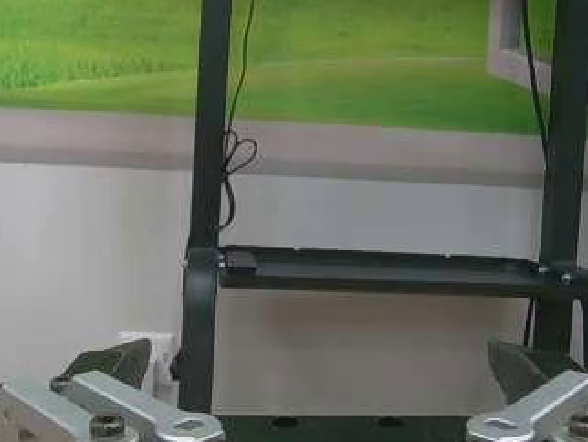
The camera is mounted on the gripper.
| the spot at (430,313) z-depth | 1175 mm |
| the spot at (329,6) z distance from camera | 1113 mm |
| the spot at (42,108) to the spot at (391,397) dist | 722 mm |
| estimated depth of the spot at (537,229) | 1178 mm |
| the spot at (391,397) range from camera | 1185 mm |
